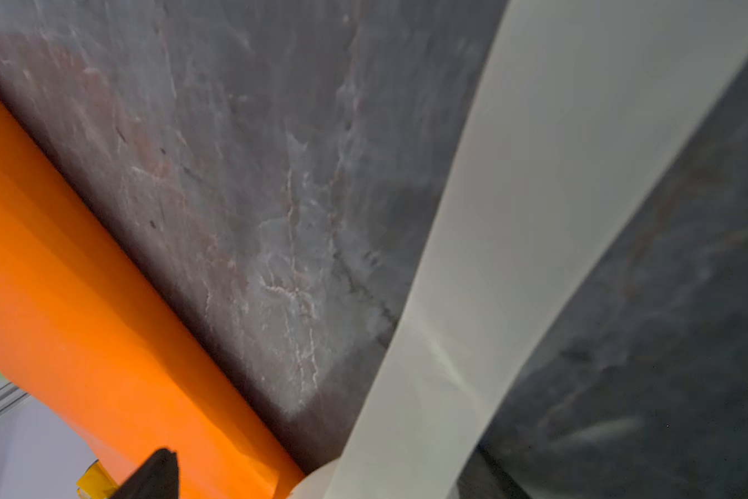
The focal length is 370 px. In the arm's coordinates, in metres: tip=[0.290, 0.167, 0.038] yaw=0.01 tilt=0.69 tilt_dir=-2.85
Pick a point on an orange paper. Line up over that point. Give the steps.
Orange paper: at (66, 316)
Where the gripper would land: (369, 390)
Offset right in the image ≈ -0.122 m
Offset up in the image ≈ -0.018 m (measured parallel to the ground, though from here the point appears above the landing spot)
Image right, in the arm's axes = (cos(yaw), sin(yaw)) = (cos(0.01), sin(0.01)) = (1.000, 0.010)
Image up, in the arm's axes = (-sin(yaw), cos(yaw)) = (-0.010, 1.000)
Move = offset right × image right + offset up × image up = -0.122 × (1.000, 0.010) + (-0.018) × (-0.010, 1.000) = (-0.122, -0.019) m
Target = tip + move = (0.290, 0.167) + (-0.122, -0.019) = (0.168, 0.148) m
Distance to move = √((-0.122)² + (-0.019)²) = 0.123 m
Lined up before moving (within 0.02 m)? 0.123 ≥ 0.02, so no
